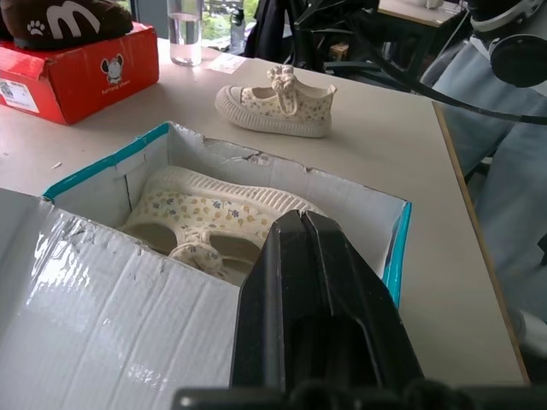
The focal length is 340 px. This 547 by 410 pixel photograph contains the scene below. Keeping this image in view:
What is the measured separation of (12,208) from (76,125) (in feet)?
0.946

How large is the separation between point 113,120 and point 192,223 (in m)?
0.293

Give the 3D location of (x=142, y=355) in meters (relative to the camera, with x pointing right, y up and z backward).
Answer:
(-0.065, -0.073, -0.166)

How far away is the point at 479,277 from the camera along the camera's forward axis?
318 millimetres

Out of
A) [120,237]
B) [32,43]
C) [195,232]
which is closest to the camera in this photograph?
[120,237]

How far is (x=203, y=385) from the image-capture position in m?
0.157

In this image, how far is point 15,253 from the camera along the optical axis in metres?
0.198

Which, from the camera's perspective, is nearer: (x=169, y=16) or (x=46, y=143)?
(x=46, y=143)

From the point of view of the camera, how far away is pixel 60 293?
0.609ft

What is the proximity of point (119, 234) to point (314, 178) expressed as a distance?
151mm

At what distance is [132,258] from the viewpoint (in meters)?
0.179

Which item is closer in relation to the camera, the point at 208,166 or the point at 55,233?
the point at 55,233

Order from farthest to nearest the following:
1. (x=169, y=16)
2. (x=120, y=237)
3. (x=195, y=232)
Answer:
(x=169, y=16), (x=195, y=232), (x=120, y=237)

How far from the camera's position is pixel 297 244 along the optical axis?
0.237 feet

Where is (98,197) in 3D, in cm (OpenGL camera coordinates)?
(-12.7, 0.8, -24.2)

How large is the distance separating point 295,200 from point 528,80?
0.242m

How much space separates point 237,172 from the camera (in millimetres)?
300

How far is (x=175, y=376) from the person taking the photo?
0.161 metres

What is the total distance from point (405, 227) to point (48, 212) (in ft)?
0.708

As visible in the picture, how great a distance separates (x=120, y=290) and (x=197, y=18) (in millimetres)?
600

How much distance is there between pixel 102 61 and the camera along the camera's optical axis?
44.8cm

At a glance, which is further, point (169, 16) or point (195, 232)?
point (169, 16)

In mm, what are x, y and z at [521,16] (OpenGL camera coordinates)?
(216, 168, -288)
